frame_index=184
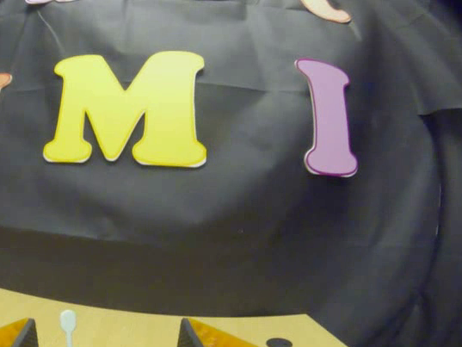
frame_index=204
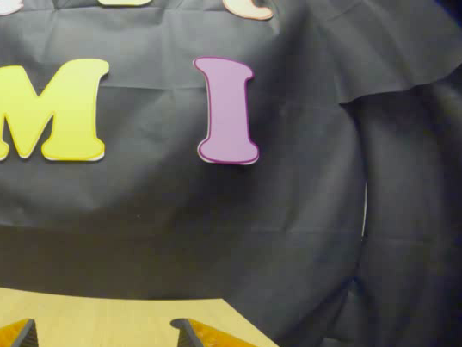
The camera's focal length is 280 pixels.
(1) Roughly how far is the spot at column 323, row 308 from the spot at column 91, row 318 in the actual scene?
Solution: Roughly 29.7 inches.
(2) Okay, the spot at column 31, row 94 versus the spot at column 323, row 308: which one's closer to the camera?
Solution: The spot at column 31, row 94.
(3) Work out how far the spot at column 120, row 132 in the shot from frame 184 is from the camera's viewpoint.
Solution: Roughly 25.0 inches.
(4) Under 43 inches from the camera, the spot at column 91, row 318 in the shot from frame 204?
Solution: Yep.
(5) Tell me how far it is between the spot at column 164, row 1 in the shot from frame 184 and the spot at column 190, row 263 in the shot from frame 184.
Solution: Roughly 37.0 inches.
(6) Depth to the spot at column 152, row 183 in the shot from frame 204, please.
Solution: Roughly 26.6 inches.
